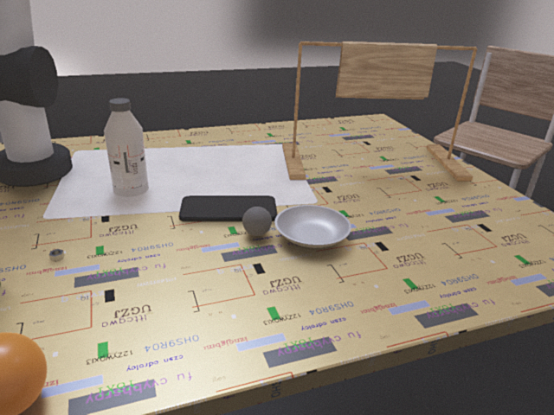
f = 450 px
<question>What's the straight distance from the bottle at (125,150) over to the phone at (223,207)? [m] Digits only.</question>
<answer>0.177</answer>
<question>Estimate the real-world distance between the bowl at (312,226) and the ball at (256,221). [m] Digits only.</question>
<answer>0.097</answer>
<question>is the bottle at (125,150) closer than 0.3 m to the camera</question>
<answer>No.</answer>
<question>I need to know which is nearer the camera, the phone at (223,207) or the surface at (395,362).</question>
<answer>surface at (395,362)</answer>
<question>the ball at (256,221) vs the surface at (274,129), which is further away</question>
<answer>surface at (274,129)</answer>
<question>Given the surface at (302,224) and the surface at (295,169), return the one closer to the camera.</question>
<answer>surface at (302,224)</answer>
